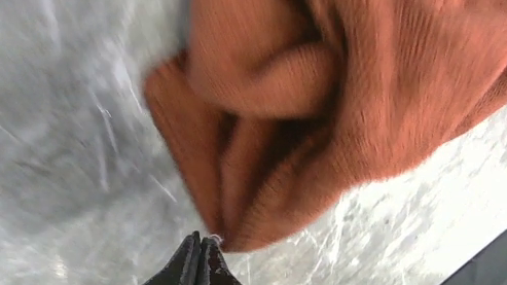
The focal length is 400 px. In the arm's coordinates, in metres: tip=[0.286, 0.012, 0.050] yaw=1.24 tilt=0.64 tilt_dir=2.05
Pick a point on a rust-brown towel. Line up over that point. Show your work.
Rust-brown towel: at (333, 64)
Going straight down, the gripper lands at: (163, 201)
Error right in the image ≈ 0.054 m
Error up in the image ≈ 0.062 m
Image right, in the arm's axes = (cos(yaw), sin(yaw)) = (cos(1.24), sin(1.24)) = (0.325, 0.946)
Image up, in the arm's axes = (-sin(yaw), cos(yaw)) = (-0.946, 0.325)
Move = error right · image right + error up · image up = 0.054 · (0.325, 0.946) + 0.062 · (-0.946, 0.325) = (-0.041, 0.071) m
Target = tip + move = (0.286, 0.012) + (-0.041, 0.071) = (0.245, 0.083) m
Length of the move = √((-0.041)² + 0.071²) = 0.082 m
Already lined up (within 0.02 m)? 0.082 ≥ 0.02, so no
